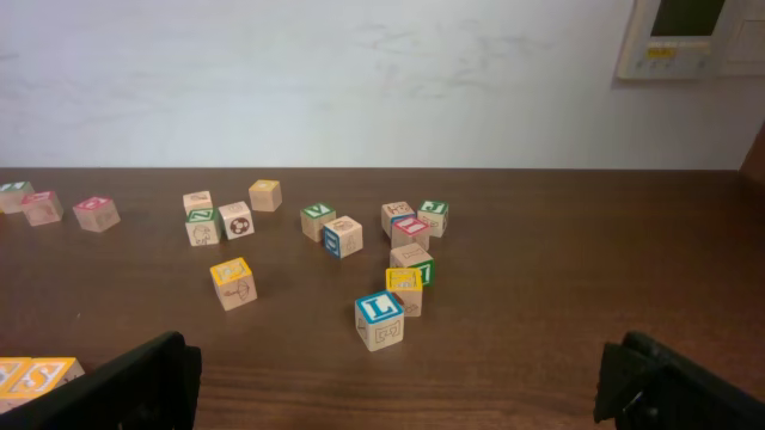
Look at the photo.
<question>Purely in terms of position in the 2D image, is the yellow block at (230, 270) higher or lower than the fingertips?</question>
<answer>In the 2D image, the yellow block at (230, 270) appears higher than the fingertips.</answer>
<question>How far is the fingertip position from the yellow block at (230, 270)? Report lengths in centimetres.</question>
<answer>The yellow block at (230, 270) is 28.6 cm away.</answer>
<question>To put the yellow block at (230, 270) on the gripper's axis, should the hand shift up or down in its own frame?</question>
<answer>Move down.</answer>
